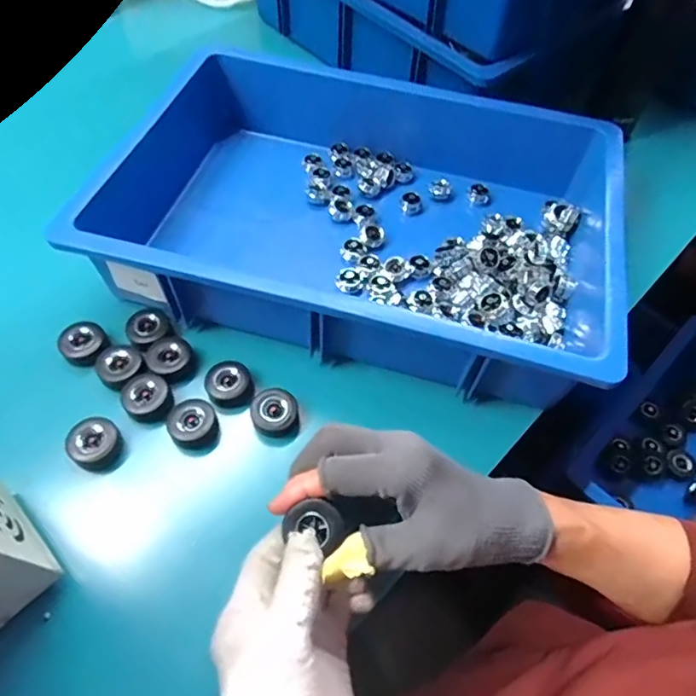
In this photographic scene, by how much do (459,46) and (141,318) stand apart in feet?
1.392

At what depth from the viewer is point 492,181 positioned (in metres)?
0.596

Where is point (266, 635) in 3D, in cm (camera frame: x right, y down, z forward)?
(-4.3, 15.3, 27.9)

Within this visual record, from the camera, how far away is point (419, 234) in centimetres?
56.2

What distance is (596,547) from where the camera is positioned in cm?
34.1

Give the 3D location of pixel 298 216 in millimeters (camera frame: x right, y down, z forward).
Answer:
(-52, -136, 545)

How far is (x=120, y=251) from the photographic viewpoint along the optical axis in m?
0.401

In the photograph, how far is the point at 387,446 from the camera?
0.323 metres

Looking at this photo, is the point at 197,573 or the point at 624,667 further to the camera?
the point at 197,573

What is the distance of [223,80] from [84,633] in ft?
2.019

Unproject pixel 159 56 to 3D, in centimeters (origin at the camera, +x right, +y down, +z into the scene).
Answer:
(-27.3, -42.1, 76.0)

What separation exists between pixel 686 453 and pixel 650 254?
12.16 inches

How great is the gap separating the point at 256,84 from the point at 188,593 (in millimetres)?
602

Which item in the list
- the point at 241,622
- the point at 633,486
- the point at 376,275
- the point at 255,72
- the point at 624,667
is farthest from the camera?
the point at 633,486

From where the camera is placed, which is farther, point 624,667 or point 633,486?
point 633,486

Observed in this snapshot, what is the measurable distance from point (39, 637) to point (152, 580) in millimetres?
128

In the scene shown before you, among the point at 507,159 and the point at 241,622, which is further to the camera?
the point at 507,159

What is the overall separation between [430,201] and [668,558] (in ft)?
1.267

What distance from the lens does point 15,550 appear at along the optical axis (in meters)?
0.309

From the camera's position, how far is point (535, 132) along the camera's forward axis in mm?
535

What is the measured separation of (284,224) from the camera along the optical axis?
546 millimetres

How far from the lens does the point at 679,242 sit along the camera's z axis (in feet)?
2.577

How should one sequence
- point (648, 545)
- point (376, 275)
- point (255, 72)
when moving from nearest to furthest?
point (648, 545) < point (376, 275) < point (255, 72)
